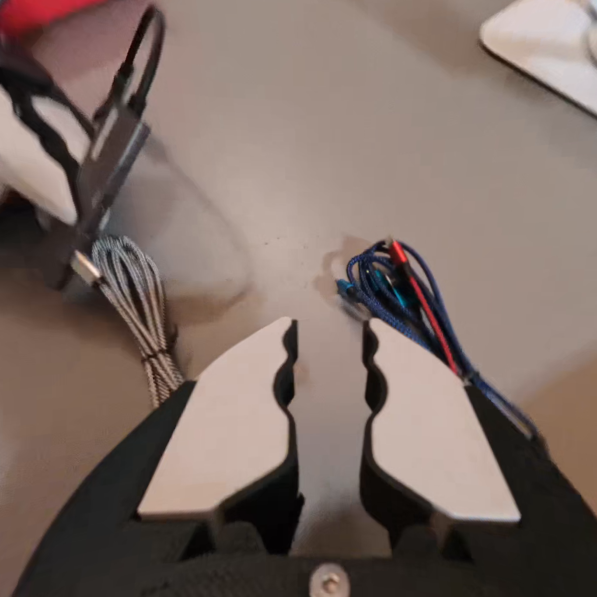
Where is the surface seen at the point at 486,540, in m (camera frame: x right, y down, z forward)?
(0.032, 0.042, 0.052)

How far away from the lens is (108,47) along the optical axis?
1.186 feet

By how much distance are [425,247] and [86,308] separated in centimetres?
21.9

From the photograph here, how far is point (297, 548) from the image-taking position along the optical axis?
156mm

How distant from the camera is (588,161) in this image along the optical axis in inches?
10.00

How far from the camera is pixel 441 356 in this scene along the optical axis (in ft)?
0.62

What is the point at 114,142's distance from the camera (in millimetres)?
189

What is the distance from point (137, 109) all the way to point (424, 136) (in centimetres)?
19.8

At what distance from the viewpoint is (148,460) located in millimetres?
72

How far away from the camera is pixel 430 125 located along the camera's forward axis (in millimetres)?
284

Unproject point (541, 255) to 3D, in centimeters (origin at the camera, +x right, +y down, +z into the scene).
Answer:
(15.9, -2.7, 22.1)

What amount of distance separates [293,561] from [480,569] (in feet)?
0.10

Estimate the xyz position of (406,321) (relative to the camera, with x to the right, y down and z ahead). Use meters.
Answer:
(0.065, 0.015, 0.204)

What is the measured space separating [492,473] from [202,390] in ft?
0.23

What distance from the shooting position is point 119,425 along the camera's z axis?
0.639 ft

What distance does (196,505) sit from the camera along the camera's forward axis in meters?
0.06

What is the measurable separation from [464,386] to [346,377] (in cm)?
11.0
